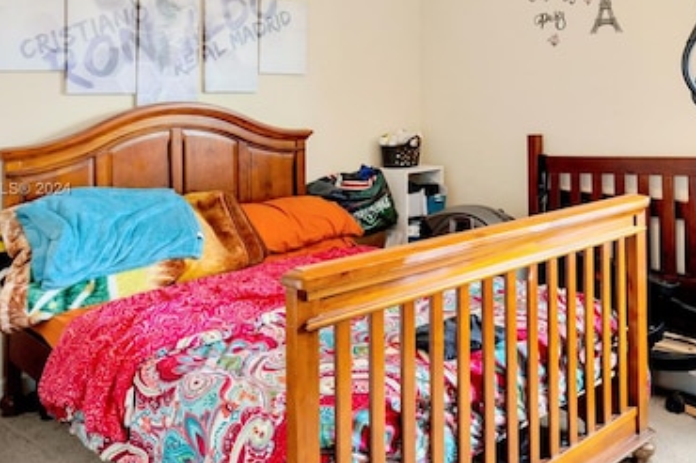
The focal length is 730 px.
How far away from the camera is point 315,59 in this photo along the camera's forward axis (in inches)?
158

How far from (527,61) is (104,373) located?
269cm

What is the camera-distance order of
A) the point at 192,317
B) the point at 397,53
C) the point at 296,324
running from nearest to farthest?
the point at 296,324, the point at 192,317, the point at 397,53

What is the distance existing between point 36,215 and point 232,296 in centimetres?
81

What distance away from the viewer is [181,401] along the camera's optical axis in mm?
1895

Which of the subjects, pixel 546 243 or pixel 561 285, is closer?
pixel 546 243

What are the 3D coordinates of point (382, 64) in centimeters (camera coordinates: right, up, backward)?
(21, 100, -430)

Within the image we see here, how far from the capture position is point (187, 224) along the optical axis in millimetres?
3053

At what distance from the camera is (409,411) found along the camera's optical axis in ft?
5.61

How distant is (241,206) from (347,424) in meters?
2.02

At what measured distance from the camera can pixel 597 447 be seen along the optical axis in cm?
225

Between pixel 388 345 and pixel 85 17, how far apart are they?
2.10 metres

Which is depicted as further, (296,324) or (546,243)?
(546,243)

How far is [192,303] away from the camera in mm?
2573

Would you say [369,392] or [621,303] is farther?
[621,303]

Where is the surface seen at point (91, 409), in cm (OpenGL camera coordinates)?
(-73, -51, -223)

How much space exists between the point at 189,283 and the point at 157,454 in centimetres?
106

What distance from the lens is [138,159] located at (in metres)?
3.37

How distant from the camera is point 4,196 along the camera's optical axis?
308 cm

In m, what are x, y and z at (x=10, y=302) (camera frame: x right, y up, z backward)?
(-1.16, -0.24, -2.69)

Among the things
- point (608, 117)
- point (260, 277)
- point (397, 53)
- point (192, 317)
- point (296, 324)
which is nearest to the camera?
point (296, 324)

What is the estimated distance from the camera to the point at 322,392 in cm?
182

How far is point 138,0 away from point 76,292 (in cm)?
141
